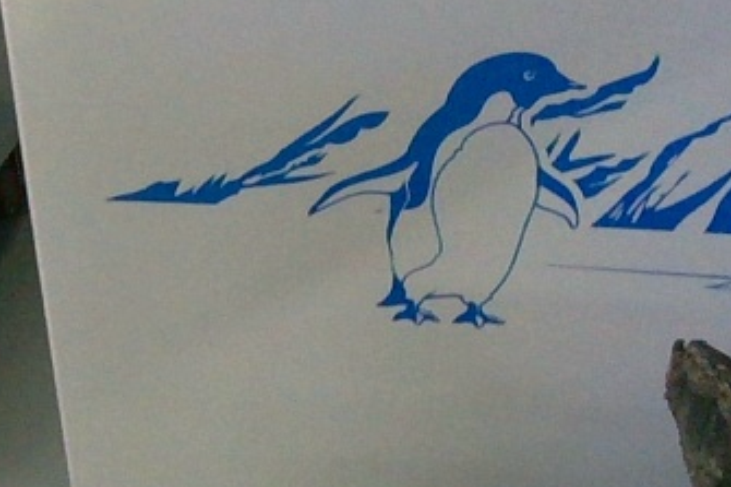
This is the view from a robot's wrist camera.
What left-right shift would put the TCP in line with the fridge at (x=474, y=5)?
6.9 centimeters right

Is the fridge at (x=474, y=5) beyond where the jaws end up after a 13 centimeters advance along their pointing direction? Return a boolean.
True

